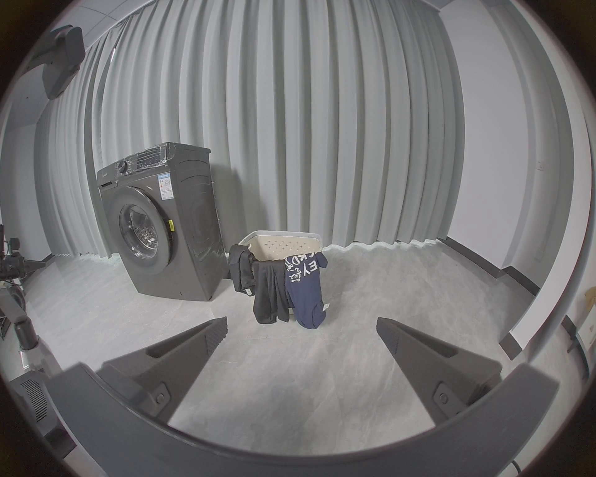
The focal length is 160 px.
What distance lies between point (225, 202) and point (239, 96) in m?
0.768

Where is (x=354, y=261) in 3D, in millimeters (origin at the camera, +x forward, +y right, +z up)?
(1216, 437, -185)

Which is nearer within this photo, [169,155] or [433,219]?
[169,155]

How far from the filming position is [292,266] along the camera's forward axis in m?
0.599

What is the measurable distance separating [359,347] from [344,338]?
0.261ft

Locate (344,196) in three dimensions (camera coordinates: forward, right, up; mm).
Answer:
(1222, 357, 327)

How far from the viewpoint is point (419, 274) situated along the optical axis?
3.286 ft

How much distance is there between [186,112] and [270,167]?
767 millimetres

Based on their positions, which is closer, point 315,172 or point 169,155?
point 169,155

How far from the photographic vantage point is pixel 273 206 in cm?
119.5

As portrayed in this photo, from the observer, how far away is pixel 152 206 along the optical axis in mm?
538

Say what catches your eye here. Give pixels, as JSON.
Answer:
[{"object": "dark skirting board", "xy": [485, 257]}]

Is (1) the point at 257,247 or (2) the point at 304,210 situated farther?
(2) the point at 304,210

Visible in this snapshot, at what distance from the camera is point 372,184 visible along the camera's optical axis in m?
1.194

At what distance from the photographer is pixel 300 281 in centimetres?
60.2

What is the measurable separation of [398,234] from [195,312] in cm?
172.4

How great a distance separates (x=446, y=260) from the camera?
1.148 m

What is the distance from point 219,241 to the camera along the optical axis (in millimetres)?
1039
